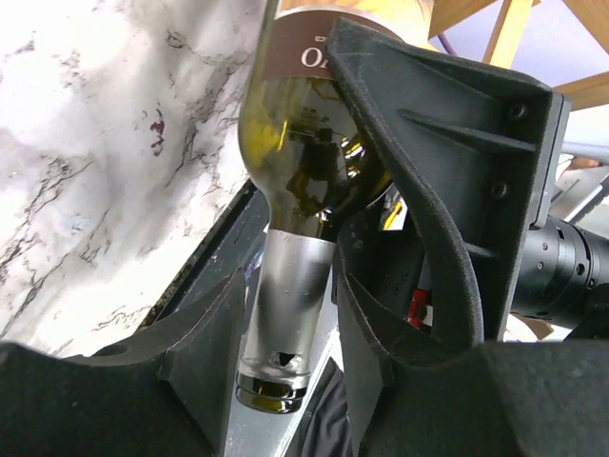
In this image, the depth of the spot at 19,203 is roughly 15 centimeters.
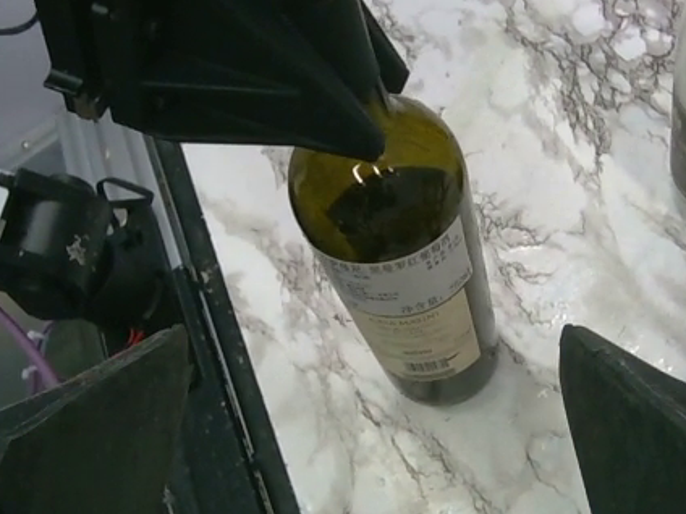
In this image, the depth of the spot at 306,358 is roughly 46 centimeters.
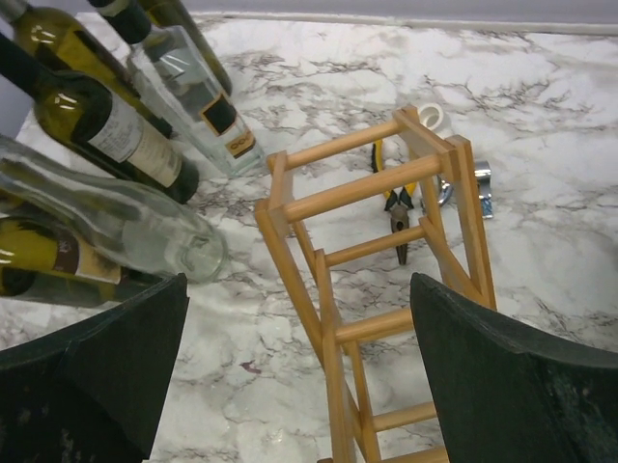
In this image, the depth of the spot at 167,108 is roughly 37 centimeters.
